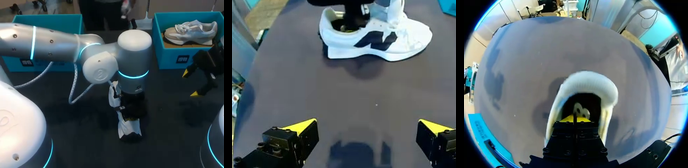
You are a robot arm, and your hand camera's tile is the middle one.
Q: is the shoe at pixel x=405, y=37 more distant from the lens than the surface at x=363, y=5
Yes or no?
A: Yes.
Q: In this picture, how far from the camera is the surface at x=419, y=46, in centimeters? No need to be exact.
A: 30
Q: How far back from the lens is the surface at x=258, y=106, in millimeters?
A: 334
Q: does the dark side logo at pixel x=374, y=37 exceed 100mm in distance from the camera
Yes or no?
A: Yes.
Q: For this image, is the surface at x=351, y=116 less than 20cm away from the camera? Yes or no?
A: No.
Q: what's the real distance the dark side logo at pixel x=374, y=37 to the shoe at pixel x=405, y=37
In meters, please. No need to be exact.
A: 0.08
